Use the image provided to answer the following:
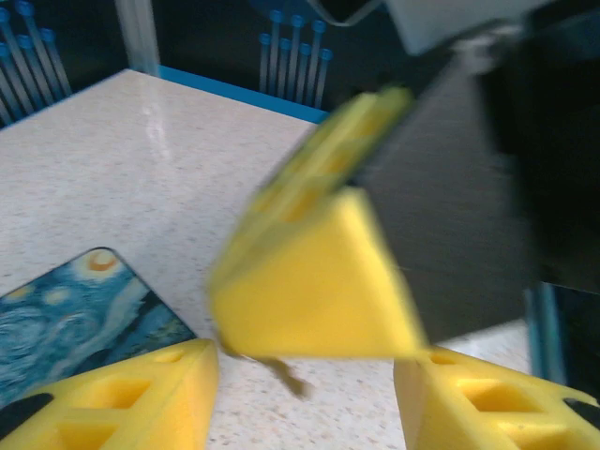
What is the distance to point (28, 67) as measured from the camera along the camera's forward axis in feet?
1.762

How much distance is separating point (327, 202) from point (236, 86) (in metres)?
0.694

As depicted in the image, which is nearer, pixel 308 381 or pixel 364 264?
pixel 364 264

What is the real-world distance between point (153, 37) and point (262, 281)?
772mm

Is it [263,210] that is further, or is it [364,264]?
[263,210]

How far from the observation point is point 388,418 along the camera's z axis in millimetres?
290

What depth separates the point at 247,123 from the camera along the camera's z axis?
0.590m

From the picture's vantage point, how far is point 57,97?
59.3 cm

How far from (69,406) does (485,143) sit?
8.8 centimetres

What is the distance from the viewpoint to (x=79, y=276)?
265 millimetres

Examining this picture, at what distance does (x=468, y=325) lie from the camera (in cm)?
7.2

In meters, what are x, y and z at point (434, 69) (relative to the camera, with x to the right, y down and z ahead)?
(0.027, -0.031, 0.073)

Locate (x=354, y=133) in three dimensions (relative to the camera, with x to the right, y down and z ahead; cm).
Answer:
(1.2, -2.0, 8.1)

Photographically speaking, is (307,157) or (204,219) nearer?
(307,157)

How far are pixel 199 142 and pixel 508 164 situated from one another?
511 millimetres

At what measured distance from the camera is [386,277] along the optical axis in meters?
0.063

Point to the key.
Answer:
(283, 376)

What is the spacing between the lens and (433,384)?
0.068m
